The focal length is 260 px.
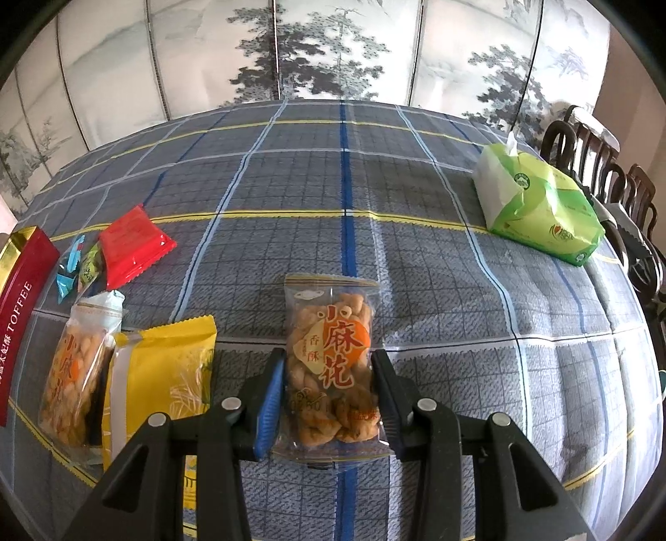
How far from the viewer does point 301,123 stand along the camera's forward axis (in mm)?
305

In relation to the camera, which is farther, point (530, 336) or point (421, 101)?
point (421, 101)

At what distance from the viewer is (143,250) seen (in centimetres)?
14.9

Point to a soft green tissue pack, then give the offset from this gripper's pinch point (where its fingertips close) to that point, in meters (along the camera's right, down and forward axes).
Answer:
(537,210), offset (0.169, -0.099, 0.020)

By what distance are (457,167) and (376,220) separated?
16.2cm

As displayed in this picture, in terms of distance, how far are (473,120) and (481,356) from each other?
3.666ft

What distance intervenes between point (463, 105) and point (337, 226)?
103.1 centimetres

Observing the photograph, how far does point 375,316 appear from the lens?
13.9 centimetres

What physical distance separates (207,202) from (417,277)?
0.183m

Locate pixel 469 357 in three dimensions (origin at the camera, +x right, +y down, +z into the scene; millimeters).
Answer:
(77, 38, 120)

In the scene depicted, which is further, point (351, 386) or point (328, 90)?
point (328, 90)

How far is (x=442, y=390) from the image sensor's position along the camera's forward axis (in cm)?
11.2

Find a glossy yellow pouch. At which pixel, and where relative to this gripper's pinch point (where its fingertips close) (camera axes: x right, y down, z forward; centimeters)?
(160, 395), offset (-8.1, 1.5, -3.4)

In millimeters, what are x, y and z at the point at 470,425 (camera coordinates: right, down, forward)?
(48, 46, 67)

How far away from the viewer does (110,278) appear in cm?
13.3

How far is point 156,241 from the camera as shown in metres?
0.155

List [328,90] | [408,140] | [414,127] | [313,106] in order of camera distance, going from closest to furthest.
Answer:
[408,140] → [414,127] → [313,106] → [328,90]

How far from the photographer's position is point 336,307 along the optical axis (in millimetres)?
122

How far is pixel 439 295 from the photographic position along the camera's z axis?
14.5cm
